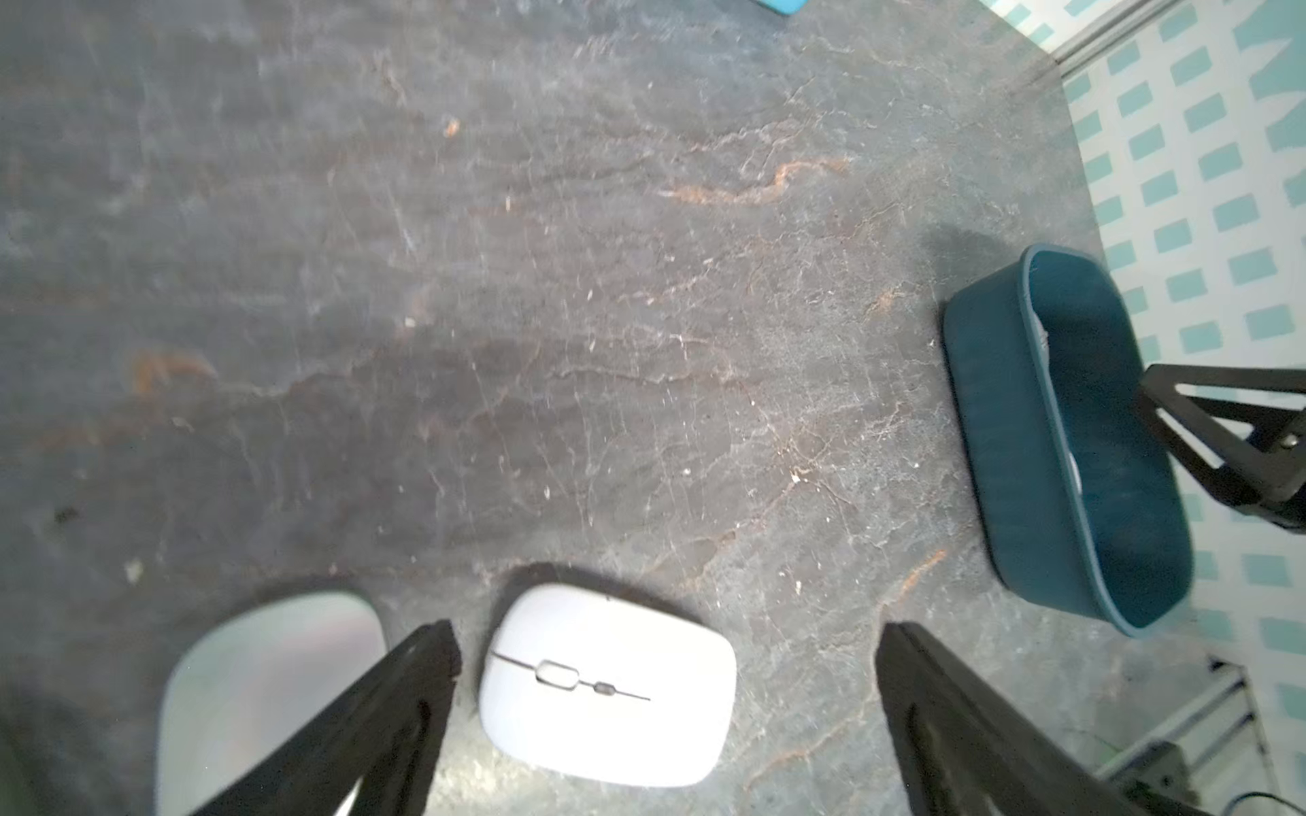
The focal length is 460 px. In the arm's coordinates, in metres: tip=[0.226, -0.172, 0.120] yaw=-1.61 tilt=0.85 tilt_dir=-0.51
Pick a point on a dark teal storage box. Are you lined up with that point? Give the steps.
Dark teal storage box: at (1090, 553)
Going straight down, the gripper lands at: (547, 594)
Error right in the image ≈ 0.303 m
Error up in the image ≈ 0.009 m
Image right, in the arm's axes = (cos(yaw), sin(yaw)) = (cos(-1.61), sin(-1.61)) = (-0.039, -0.999)
Image up, in the arm's axes = (-sin(yaw), cos(yaw)) = (0.999, -0.039)
Move = error right × image right + error up × image up = 0.303 × (-0.039, -0.999) + 0.009 × (0.999, -0.039) = (-0.003, -0.303) m
Target = tip + move = (0.226, -0.172) + (-0.003, -0.303) = (0.223, -0.475) m
Length of the move = √((-0.003)² + (-0.303)²) = 0.303 m
Lined up (within 0.02 m)? 0.303 ≥ 0.02, so no
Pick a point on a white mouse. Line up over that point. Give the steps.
White mouse: at (609, 681)
Going straight down, the gripper lands at: (547, 594)
Error right in the image ≈ 0.023 m
Error up in the image ≈ -0.029 m
Image right, in the arm's axes = (cos(yaw), sin(yaw)) = (cos(-1.61), sin(-1.61)) = (-0.039, -0.999)
Image up, in the arm's axes = (-sin(yaw), cos(yaw)) = (0.999, -0.039)
Move = error right × image right + error up × image up = 0.023 × (-0.039, -0.999) + (-0.029) × (0.999, -0.039) = (-0.030, -0.022) m
Target = tip + move = (0.226, -0.172) + (-0.030, -0.022) = (0.196, -0.194) m
Length of the move = √((-0.030)² + (-0.022)²) = 0.037 m
Lined up before moving (within 0.02 m)? 0.037 ≥ 0.02, so no
